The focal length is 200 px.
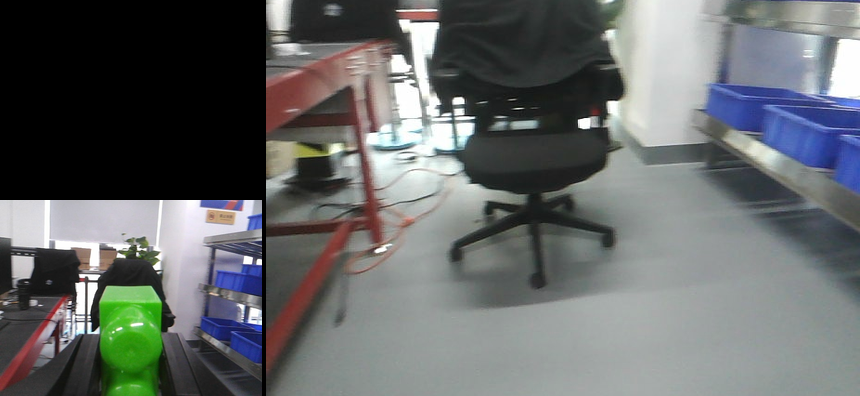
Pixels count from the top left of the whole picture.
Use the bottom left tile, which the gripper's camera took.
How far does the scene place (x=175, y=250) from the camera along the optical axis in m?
2.419

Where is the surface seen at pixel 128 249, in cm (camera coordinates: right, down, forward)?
(2.8, -51.0, 264.0)

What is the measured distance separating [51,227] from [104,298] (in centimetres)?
288.5

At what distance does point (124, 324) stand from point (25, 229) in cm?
285.3

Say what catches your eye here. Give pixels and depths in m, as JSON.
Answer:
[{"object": "metal shelf", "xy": [229, 296], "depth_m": 1.838}, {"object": "green block", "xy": [130, 310], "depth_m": 0.097}, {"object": "black chair", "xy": [131, 275], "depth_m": 1.737}, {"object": "dark bench", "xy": [20, 331], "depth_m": 0.963}]

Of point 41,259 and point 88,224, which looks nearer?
point 41,259

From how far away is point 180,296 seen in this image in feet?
7.700

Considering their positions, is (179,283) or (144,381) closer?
(144,381)

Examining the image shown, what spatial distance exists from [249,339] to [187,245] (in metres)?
1.116

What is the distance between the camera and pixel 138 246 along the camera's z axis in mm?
2790

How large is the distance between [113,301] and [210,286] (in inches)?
85.15

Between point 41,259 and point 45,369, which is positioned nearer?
point 45,369

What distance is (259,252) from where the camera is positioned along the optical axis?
81.43 inches

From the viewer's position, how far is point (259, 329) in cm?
226.2

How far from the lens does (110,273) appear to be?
1.689 metres

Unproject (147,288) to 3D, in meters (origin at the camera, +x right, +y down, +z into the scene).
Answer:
(0.014, 0.000, 0.128)

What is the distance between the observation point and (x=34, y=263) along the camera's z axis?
169.8cm

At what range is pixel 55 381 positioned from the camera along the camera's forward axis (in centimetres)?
7.1
